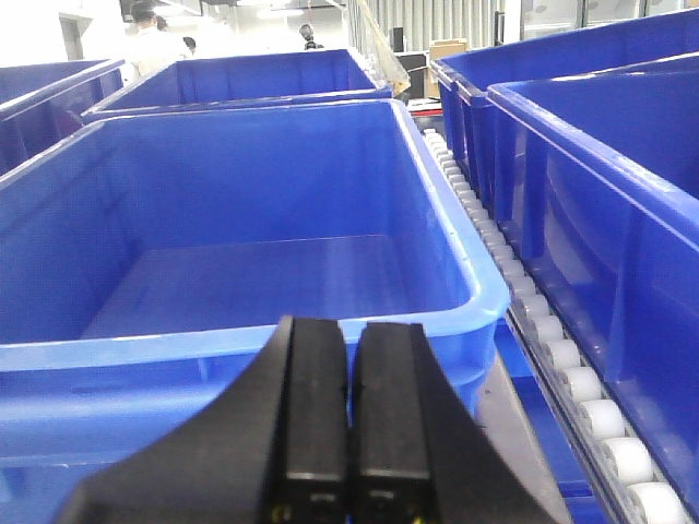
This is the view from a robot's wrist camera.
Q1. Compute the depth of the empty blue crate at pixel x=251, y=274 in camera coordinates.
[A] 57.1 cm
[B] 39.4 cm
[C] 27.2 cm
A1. A

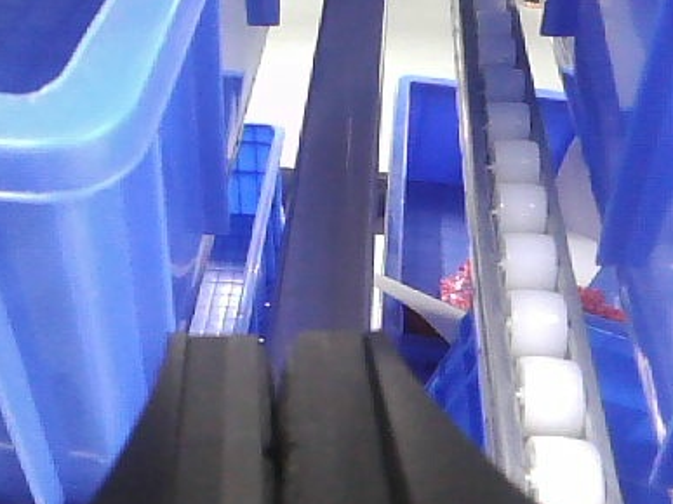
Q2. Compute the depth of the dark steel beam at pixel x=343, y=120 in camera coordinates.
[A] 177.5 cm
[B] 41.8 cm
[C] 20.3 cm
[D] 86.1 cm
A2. B

